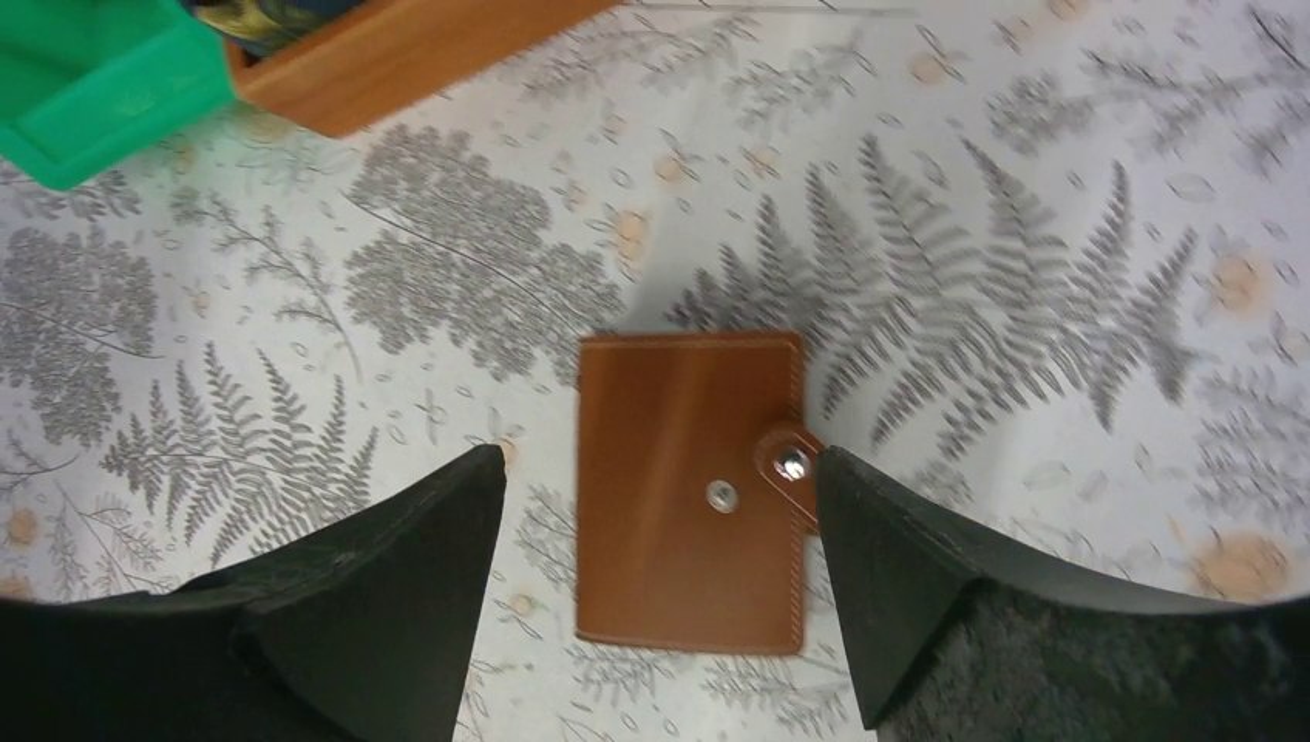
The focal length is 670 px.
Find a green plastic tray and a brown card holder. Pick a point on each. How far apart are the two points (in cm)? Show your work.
Green plastic tray: pixel (111, 88), depth ≈ 25.2 cm
Brown card holder: pixel (697, 449), depth ≈ 21.3 cm
Offset across the image ≈ 25.8 cm
Depth offset = 25.2 − 21.3 = 3.9 cm
Total distance = √(offset across the image² + depth offset²) = √(25.8² + 3.9²) = 26.1 cm
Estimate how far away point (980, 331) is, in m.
0.206
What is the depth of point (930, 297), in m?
0.210
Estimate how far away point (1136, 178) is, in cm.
19.4
